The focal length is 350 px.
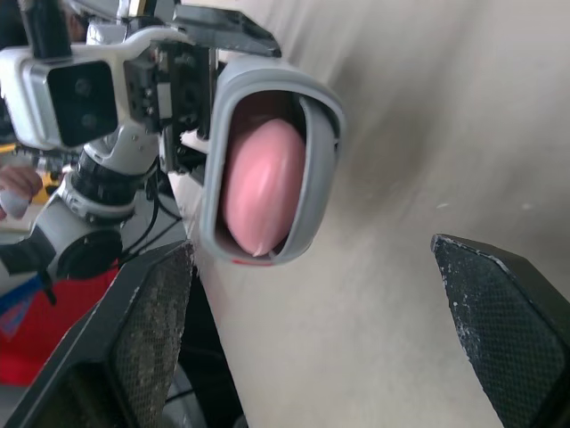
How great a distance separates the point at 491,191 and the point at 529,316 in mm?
63

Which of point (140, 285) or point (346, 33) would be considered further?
point (346, 33)

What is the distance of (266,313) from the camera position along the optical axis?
0.763ft

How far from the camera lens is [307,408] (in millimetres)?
181

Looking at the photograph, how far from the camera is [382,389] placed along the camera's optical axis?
14.1 cm

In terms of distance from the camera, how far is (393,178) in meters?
0.15

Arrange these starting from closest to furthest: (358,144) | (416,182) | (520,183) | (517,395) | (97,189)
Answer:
(517,395) → (520,183) → (416,182) → (358,144) → (97,189)

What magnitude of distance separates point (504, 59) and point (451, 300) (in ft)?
0.28

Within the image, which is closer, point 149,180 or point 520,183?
point 520,183

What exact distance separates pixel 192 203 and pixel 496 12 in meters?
0.33

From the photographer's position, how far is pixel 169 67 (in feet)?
0.62

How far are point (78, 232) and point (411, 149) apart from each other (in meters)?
0.32

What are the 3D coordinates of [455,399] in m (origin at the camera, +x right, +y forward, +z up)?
(0.056, 0.113, -0.061)

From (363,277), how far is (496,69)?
9.6 centimetres

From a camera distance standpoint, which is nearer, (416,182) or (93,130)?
(416,182)

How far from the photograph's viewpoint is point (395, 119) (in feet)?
0.51

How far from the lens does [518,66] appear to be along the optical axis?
0.366 feet

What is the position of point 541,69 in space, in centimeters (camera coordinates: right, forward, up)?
(7.8, 10.6, 4.4)

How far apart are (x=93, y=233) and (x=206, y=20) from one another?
10.36 inches

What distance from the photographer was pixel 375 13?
17.8 centimetres

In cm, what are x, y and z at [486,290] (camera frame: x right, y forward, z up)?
(4.4, 7.5, -1.6)

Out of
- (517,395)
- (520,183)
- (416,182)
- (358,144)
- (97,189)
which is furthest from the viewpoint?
(97,189)

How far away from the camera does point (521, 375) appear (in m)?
0.06
